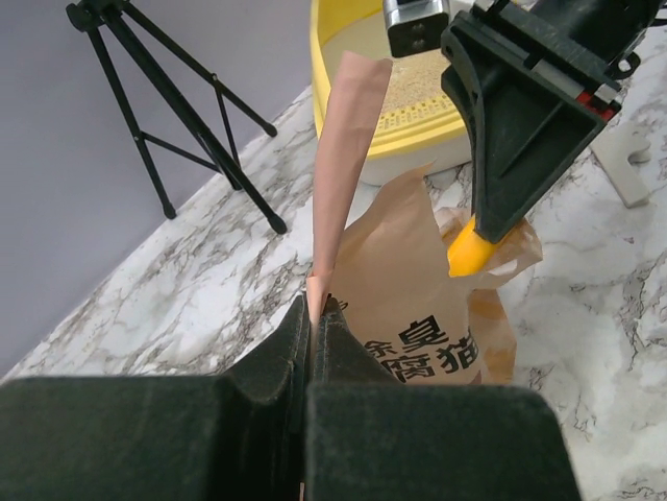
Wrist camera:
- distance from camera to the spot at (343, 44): 26.7 in
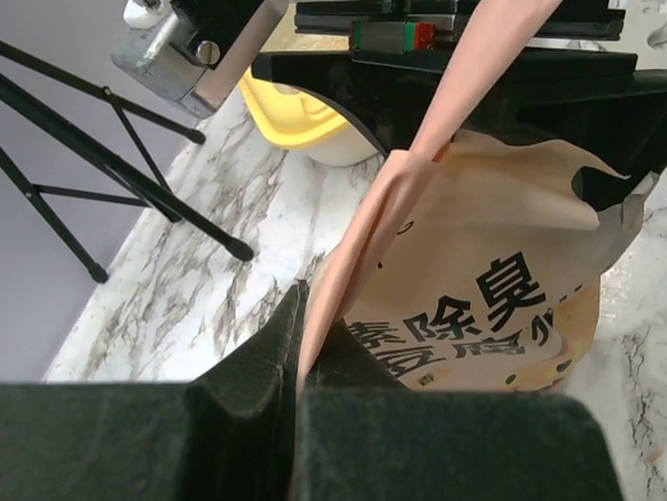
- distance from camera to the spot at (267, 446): 2.2 in
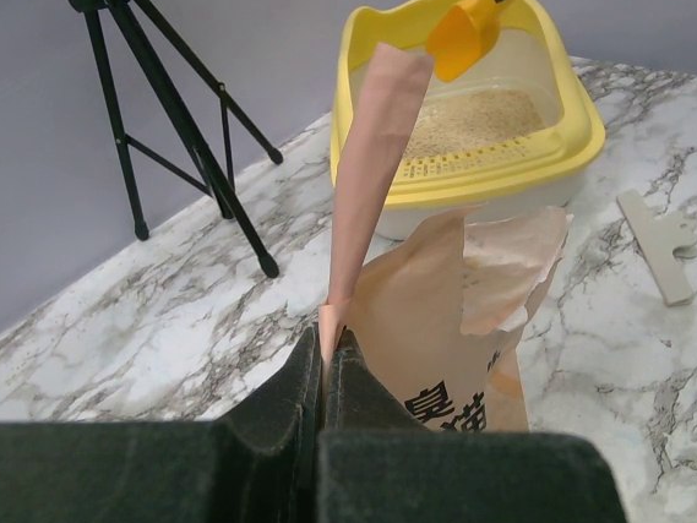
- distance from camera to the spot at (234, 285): 22.2 in
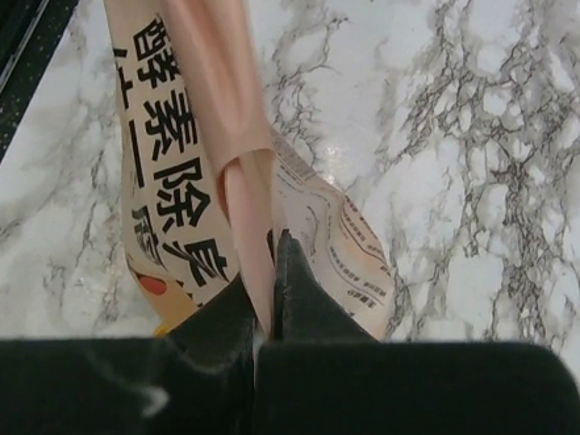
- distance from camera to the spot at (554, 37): 17.7 in
